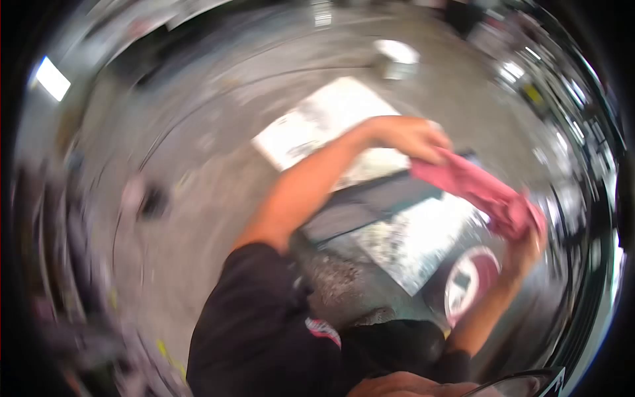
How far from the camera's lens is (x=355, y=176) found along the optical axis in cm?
55.9

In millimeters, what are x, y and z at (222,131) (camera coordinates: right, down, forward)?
(-470, -338, 836)

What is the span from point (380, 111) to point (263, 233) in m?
0.488

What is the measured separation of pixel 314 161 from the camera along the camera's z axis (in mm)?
283

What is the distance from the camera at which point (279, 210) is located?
0.961 feet

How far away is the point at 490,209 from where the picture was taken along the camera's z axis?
224 millimetres

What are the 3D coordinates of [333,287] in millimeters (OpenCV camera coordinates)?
(41, 304, 686)

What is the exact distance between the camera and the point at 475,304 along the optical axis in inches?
12.47

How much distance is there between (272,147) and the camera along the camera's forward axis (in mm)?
566

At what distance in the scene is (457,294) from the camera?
22.50 inches

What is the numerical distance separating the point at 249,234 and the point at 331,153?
160 millimetres

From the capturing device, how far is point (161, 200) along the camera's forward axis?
2.255 ft

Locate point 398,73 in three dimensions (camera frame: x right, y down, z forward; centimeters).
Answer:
(39.2, -66.4, 83.7)

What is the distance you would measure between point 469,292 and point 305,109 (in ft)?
2.932

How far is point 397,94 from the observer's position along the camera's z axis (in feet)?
2.887
